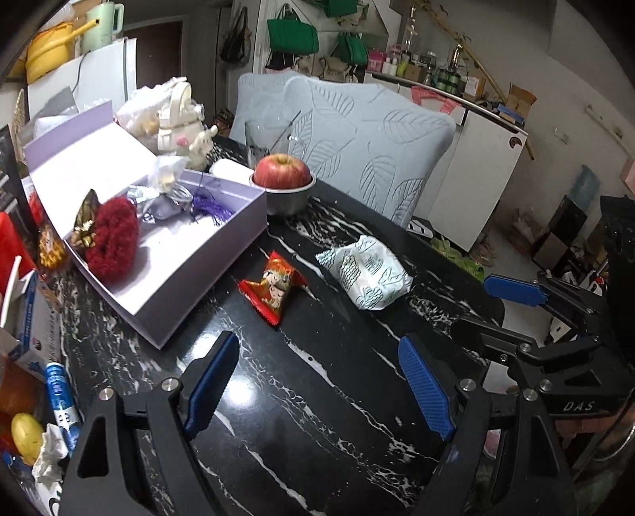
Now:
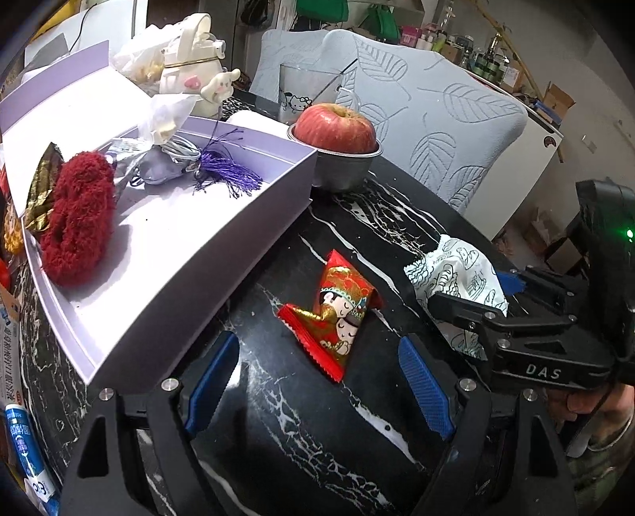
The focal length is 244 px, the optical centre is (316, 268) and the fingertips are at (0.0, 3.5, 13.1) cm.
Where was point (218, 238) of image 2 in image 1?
[202, 249]
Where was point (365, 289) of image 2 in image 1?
[288, 270]
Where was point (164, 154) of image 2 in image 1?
[169, 198]
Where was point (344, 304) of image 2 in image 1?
[274, 277]
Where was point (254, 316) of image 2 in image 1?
[228, 294]
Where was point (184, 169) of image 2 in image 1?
[183, 208]
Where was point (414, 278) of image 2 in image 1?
[323, 261]
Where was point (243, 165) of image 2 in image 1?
[221, 203]
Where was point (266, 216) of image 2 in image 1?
[234, 236]
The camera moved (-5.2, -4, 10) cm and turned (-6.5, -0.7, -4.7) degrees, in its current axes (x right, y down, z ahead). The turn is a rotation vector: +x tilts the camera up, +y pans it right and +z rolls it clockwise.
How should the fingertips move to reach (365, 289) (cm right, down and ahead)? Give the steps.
Match in image 1: (288, 270)
Lens distortion: small
With the camera's turn undone = (288, 270) rotated by (6.5, 0.7, 4.7) degrees = (292, 240)
Shift in x = 292 - 365 = -73 px
Pixels from centre = 292 - 316 = -24 px
Depth = (focal length × move right - pixels from centre × move ahead) / shift = (244 × (-5.2) - (-24) × 10) / (-73) = (-1268.8 - (-240)) / (-73) = -1028.8 / (-73) = 14.1 cm
Right of the camera = (x - centre x) × depth / focal length = (365 - 316) × 14.1 / 244 = 2.8 cm
Down from the camera = (y - centre y) × depth / focal length = (289 - 268) × 14.1 / 244 = 1.2 cm
From the fingertips = (right, down, depth) - fingertips = (2.8, 1.2, 14.1) - (0.0, 3.5, 13.1) = (2.8, -2.3, 1.0) cm
Between the fingers? no
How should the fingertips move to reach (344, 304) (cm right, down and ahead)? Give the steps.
Match in image 1: (274, 277)
Lens distortion: small
With the camera's turn undone = (274, 277) rotated by (6.5, 0.7, 4.7) degrees = (277, 246)
Shift in x = 277 - 344 = -67 px
Pixels from centre = 277 - 316 = -39 px
Depth = (focal length × move right - pixels from centre × move ahead) / shift = (244 × (-5.2) - (-39) × 10) / (-67) = (-1268.8 - (-390)) / (-67) = -878.8 / (-67) = 13.1 cm
Right of the camera = (x - centre x) × depth / focal length = (344 - 316) × 13.1 / 244 = 1.5 cm
Down from the camera = (y - centre y) × depth / focal length = (304 - 268) × 13.1 / 244 = 1.9 cm
From the fingertips = (right, down, depth) - fingertips = (1.5, 1.9, 13.1) - (0.0, 3.5, 13.1) = (1.5, -1.6, 0.0) cm
Between the fingers? maybe
